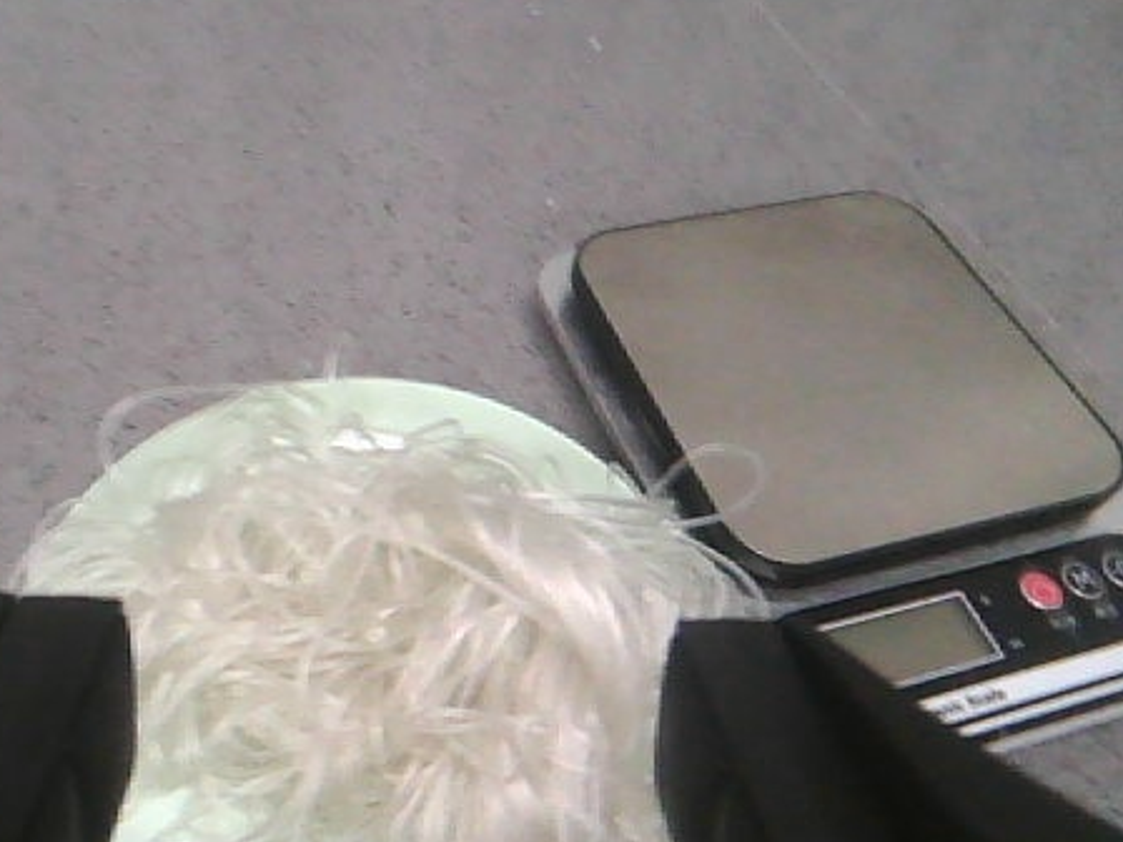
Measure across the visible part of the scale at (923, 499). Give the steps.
Physical size ≈ 19.6 cm
Edge pixels: (673, 220), (1102, 721)
Apparent size = √((1102 - 673)² + (721 - 220)²) = 660 px
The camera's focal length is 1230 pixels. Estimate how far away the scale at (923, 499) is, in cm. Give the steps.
Depth = focal length × physical size / apparent size = 1230 × 19.6 / 660 = 36.5 cm
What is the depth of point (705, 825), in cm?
9.7
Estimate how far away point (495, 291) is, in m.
0.441
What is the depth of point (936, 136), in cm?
53.4
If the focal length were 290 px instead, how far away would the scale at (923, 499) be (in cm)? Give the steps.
Depth = focal length × physical size / apparent size = 290 × 19.6 / 660 = 8.6 cm
